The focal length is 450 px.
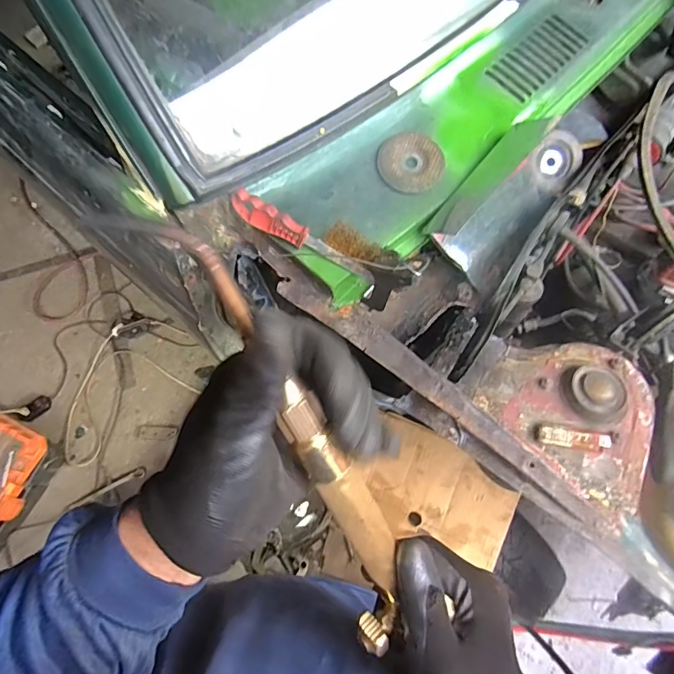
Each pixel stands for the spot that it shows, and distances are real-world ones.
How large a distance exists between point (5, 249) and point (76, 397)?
0.71 meters

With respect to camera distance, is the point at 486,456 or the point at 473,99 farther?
the point at 473,99

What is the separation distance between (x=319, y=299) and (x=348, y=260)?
0.07 m

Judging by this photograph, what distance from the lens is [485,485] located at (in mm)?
774

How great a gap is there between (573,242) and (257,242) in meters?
0.49

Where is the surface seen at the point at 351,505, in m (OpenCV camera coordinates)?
(0.009, 0.100, 0.266)

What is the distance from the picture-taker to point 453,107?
584 mm

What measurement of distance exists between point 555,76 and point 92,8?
571mm

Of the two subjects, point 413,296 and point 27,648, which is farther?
point 413,296

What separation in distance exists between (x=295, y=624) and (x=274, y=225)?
394 millimetres

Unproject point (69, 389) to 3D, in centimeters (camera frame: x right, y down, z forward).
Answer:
(-90.7, 17.8, 151.3)

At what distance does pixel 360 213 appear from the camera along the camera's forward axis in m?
0.55

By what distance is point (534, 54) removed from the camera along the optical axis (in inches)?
24.10

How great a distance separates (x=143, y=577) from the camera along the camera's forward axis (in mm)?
242

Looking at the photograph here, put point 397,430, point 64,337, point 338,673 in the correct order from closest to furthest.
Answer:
point 338,673
point 397,430
point 64,337

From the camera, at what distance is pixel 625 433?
0.54 metres

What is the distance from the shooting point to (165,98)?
500 mm

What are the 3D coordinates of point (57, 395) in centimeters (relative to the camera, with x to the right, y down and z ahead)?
(-94.3, 19.7, 150.3)

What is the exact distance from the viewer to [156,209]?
561 mm

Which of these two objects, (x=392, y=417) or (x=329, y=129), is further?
(x=392, y=417)

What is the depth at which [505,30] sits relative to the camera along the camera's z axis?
2.001 feet

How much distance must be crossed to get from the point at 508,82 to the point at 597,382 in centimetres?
41.0

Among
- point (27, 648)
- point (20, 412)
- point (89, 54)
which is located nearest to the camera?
point (27, 648)
